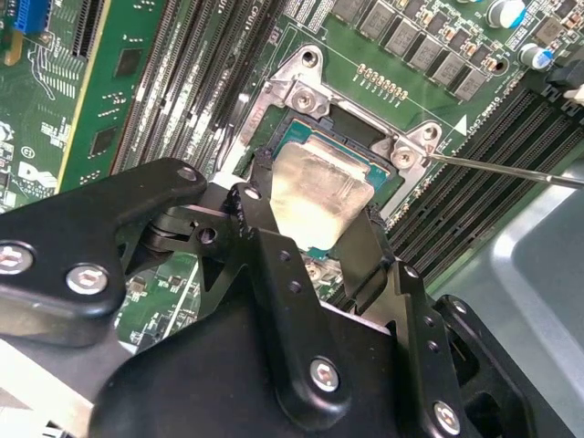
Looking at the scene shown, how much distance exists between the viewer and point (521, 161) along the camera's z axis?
0.148m

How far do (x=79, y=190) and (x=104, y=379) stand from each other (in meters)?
0.041

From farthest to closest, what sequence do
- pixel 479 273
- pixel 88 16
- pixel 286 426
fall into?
pixel 479 273
pixel 88 16
pixel 286 426

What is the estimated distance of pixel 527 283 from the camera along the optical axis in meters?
0.152

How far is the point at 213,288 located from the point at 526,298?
0.130 m

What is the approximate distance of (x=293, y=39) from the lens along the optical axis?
0.124m

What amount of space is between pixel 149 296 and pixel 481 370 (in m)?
0.160

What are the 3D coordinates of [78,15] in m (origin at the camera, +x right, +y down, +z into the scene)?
(-0.071, -0.068, 0.120)

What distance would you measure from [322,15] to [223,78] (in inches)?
1.59

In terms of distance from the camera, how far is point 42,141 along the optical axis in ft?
0.473

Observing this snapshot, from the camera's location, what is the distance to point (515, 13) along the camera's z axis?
0.370 feet

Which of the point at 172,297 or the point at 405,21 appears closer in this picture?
the point at 405,21

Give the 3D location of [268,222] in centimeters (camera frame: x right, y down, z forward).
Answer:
(-0.6, 0.1, 10.2)

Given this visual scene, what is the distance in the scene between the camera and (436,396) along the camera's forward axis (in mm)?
70

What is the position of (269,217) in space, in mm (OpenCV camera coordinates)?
(-6, 0, 105)

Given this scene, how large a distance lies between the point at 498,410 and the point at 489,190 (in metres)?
0.097

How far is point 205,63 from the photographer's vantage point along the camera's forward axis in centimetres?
12.7

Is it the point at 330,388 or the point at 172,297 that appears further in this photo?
the point at 172,297

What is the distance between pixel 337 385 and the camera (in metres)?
0.061

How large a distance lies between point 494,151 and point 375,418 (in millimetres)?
123

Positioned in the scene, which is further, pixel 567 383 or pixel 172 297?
pixel 172 297

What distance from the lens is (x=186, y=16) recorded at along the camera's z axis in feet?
0.391

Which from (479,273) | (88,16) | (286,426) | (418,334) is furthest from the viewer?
(479,273)
